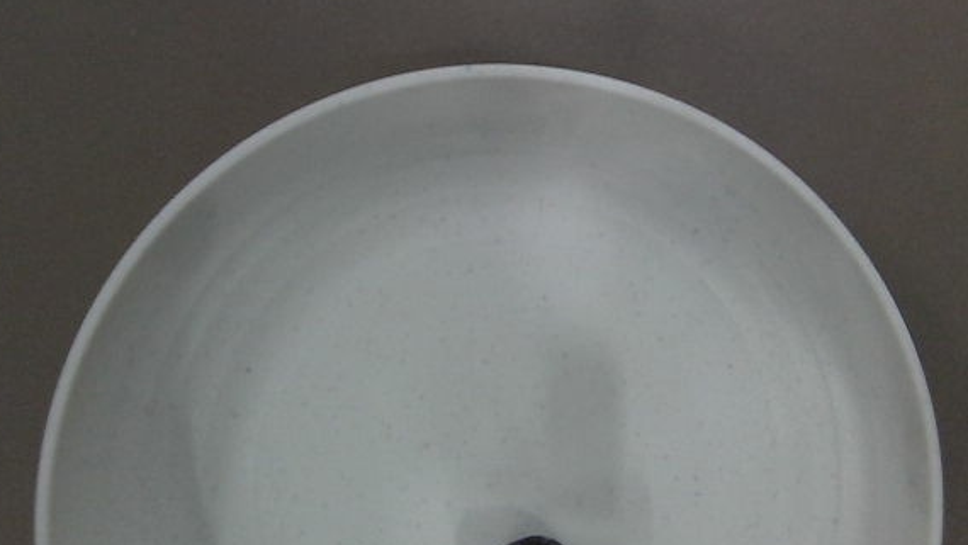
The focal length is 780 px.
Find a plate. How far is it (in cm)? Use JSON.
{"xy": [478, 306], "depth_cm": 19.0}
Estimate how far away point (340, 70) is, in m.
0.19
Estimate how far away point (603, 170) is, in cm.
18.5
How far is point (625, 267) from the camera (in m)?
0.19
